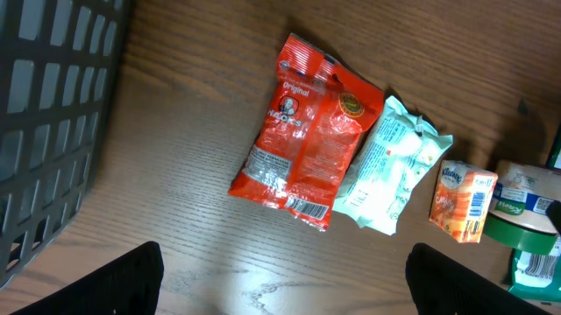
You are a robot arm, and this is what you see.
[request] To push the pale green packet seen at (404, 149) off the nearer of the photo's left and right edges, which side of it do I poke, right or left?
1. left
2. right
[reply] 1.
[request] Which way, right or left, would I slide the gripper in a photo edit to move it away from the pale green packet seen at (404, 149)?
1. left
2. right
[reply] 1.
